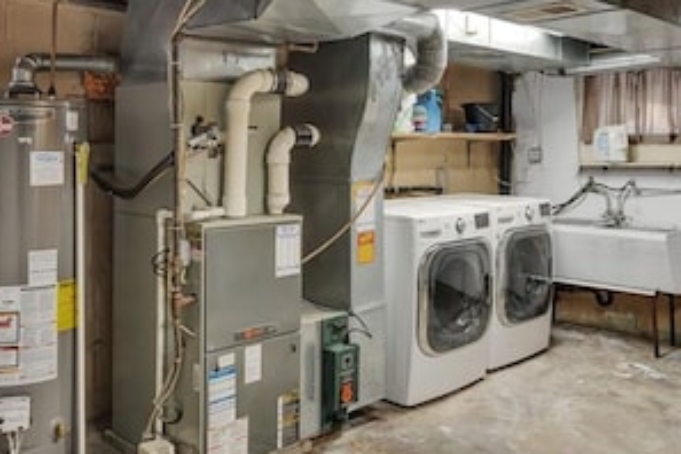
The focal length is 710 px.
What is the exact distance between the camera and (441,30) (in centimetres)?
353

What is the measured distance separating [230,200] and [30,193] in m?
0.83

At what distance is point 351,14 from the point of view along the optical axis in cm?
280

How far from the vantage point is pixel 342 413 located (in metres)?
3.55

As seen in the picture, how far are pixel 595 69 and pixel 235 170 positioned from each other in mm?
3090

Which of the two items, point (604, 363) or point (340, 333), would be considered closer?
point (340, 333)

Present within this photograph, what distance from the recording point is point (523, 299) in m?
4.63

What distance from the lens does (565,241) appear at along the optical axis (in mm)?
5125

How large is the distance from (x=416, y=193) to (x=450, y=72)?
1.06 m

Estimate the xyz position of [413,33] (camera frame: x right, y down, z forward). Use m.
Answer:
(0.38, -0.99, 3.52)

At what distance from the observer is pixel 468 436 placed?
355cm

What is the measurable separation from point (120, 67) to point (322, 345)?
1.64 meters

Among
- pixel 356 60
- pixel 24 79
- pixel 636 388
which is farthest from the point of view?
pixel 636 388

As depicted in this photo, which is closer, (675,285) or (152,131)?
(152,131)

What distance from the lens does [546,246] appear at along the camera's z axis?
4.79m

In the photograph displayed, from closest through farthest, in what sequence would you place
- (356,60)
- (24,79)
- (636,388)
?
(24,79), (356,60), (636,388)

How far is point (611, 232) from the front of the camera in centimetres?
494

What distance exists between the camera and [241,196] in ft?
10.5

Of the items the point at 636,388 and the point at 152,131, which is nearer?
the point at 152,131

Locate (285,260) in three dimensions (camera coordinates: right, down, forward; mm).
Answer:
(-245, 139, 3207)

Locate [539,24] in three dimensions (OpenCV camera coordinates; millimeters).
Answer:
(961, -981, 3304)

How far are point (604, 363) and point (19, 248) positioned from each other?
363cm

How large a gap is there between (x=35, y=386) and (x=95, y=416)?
0.92 meters
